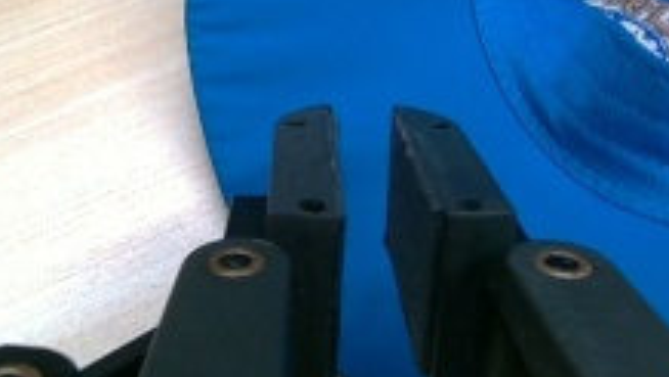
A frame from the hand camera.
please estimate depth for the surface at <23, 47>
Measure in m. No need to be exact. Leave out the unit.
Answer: 0.16
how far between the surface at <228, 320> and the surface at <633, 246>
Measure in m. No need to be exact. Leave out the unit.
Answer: 0.10
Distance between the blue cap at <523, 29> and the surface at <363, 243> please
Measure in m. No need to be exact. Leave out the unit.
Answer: 0.07
